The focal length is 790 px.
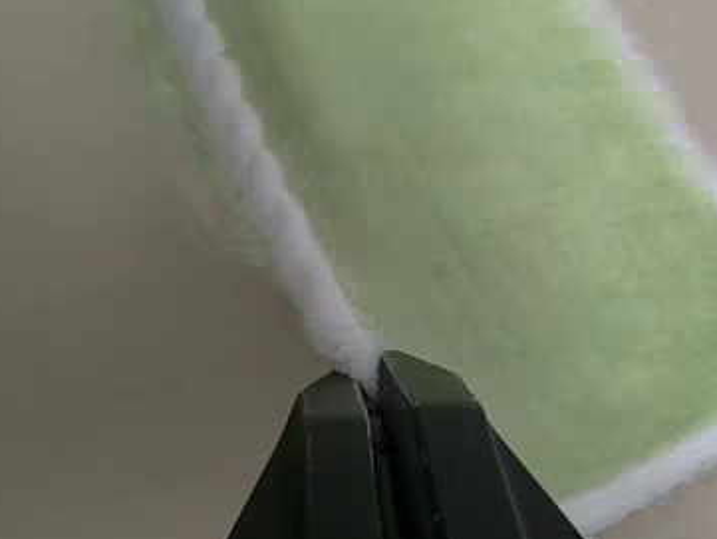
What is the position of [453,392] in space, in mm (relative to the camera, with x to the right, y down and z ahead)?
(9, 12, 79)

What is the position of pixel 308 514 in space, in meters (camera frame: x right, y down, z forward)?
(-0.004, 0.020, 0.063)

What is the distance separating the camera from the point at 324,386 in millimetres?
86

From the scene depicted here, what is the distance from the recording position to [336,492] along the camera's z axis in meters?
0.065

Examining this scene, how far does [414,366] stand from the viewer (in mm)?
88

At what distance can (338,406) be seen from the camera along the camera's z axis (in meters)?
0.078

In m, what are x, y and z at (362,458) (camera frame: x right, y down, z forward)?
(0.000, 0.017, 0.070)

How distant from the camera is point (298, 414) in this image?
0.077 m

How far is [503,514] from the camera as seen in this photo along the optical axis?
0.210 ft

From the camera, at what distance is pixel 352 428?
73mm

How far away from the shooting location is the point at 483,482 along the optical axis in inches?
2.61

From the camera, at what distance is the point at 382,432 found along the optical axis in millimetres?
81
